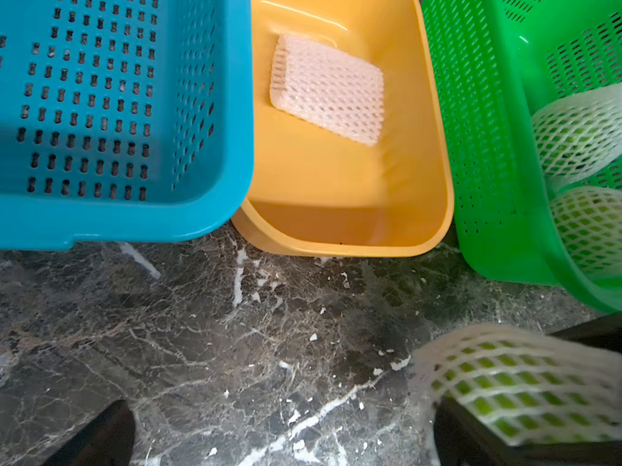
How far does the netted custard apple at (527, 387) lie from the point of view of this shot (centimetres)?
14.9 cm
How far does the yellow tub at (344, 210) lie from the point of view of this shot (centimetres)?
26.6 cm
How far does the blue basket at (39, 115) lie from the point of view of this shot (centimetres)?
18.6 cm
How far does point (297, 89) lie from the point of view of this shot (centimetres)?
24.0 cm
